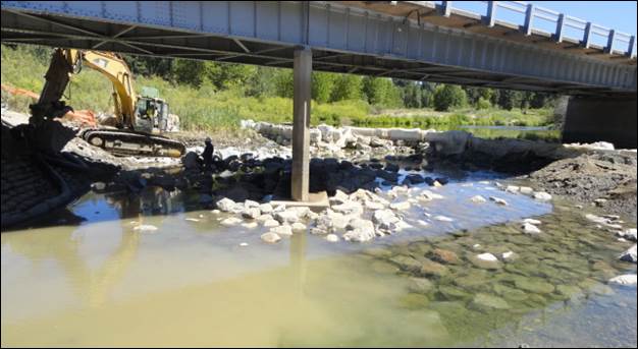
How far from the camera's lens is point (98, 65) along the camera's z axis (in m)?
16.8

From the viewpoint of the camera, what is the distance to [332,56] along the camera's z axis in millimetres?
17234

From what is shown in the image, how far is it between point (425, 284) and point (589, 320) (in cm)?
251

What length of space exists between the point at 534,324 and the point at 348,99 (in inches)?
2409

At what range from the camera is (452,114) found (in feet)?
243

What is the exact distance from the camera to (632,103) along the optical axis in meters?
28.8

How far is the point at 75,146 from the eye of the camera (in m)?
17.8

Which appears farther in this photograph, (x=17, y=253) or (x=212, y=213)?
(x=212, y=213)

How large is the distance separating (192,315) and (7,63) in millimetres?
42669

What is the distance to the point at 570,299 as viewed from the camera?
769 cm

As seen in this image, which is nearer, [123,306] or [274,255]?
[123,306]

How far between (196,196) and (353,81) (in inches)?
2182

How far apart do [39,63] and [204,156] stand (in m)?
34.0

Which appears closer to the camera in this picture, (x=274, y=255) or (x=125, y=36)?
(x=274, y=255)

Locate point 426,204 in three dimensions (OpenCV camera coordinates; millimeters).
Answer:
(3591, 987, 15180)

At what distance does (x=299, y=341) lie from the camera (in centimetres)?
597

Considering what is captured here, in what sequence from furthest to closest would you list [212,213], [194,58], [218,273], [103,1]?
1. [194,58]
2. [212,213]
3. [103,1]
4. [218,273]

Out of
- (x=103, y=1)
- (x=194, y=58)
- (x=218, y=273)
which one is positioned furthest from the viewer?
(x=194, y=58)

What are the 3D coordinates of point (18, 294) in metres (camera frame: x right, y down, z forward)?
(-4.41, 1.77, 6.68)

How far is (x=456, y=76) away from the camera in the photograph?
23906mm

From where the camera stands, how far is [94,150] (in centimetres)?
1836

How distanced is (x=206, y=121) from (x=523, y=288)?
23899mm

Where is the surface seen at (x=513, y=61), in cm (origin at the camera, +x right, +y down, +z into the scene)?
(832, -485, 1947)
